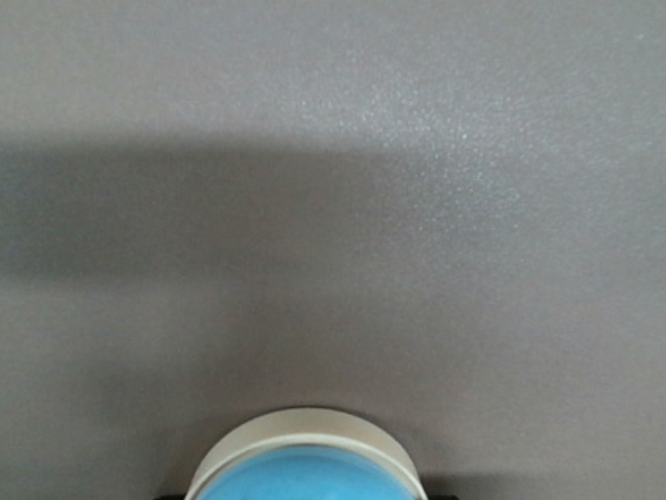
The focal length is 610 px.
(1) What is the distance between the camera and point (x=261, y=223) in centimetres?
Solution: 14.2 cm
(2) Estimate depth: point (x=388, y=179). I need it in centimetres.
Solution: 14.2 cm
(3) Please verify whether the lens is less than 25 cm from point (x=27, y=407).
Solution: yes
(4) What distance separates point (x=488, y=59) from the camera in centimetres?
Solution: 14.1 cm
